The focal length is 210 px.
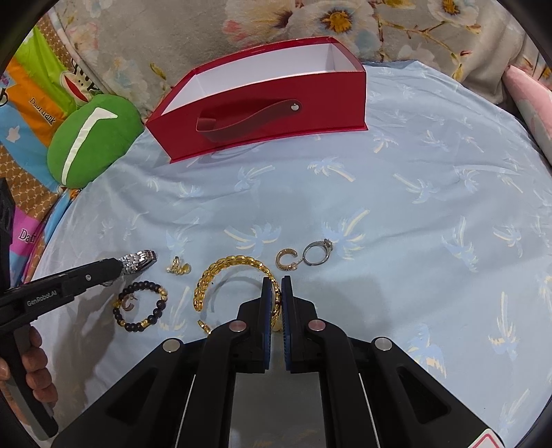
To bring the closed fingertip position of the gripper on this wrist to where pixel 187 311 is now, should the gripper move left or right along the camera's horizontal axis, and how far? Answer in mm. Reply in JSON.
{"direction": "left", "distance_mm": 73}

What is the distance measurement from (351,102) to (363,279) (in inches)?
8.74

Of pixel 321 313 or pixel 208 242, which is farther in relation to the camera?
pixel 208 242

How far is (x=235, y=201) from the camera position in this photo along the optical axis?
0.717 ft

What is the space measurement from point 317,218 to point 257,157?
13.2cm

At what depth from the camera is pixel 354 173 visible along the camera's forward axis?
20.9 cm

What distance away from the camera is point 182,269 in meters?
0.177

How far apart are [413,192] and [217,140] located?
0.809 feet

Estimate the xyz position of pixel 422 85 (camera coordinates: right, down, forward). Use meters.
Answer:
(0.306, -0.309, 0.294)

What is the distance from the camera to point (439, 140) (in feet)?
0.726

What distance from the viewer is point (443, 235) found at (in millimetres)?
141

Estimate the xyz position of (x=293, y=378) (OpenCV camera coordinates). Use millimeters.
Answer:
(10, 90, 108)

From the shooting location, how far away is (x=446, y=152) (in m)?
0.204

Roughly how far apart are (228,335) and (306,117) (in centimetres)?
27.4

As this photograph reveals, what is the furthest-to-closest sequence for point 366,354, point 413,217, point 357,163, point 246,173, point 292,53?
point 292,53 > point 246,173 > point 357,163 > point 413,217 > point 366,354

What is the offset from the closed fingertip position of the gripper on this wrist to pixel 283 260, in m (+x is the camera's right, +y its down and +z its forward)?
(0.004, -0.014, 0.035)

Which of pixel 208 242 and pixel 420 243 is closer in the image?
pixel 420 243

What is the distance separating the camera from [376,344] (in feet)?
0.200

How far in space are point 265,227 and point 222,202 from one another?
65 mm

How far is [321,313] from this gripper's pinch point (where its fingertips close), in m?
0.033

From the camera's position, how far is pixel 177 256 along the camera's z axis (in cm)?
18.5

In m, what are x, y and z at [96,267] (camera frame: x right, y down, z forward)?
(-0.152, 0.030, 0.129)

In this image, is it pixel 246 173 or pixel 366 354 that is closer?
pixel 366 354

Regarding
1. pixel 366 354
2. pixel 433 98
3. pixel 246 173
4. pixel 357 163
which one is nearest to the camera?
pixel 366 354

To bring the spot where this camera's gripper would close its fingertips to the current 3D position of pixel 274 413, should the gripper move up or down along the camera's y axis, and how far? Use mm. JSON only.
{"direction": "down", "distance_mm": 74}

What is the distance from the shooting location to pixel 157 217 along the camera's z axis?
0.237 meters
